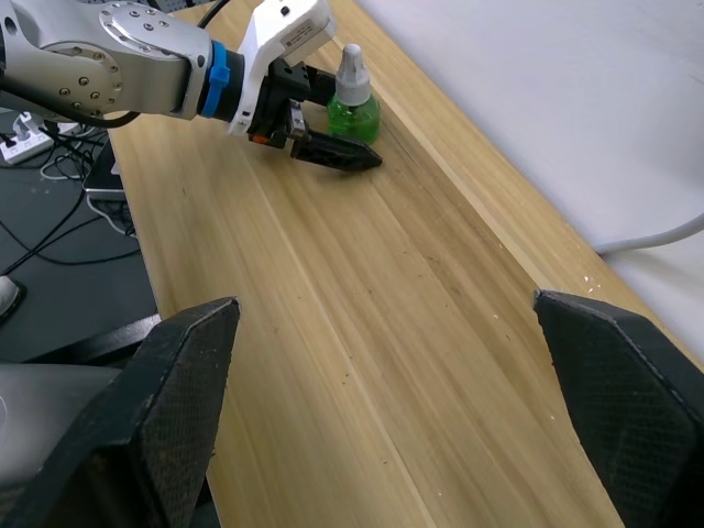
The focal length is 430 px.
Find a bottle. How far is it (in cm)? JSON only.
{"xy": [353, 109], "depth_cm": 32.8}
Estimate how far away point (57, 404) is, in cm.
34.3
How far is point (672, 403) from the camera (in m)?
0.06
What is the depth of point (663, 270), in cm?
28.9
